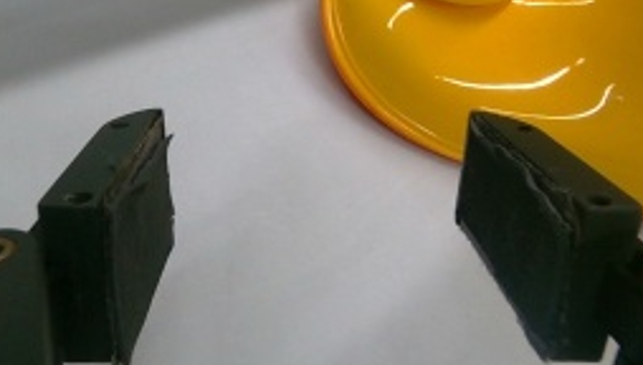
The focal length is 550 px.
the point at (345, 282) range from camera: 0.158 m
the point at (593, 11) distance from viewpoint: 0.198 m
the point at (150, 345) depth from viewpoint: 0.131 m
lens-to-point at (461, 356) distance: 0.160 m
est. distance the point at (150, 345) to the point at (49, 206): 0.072 m
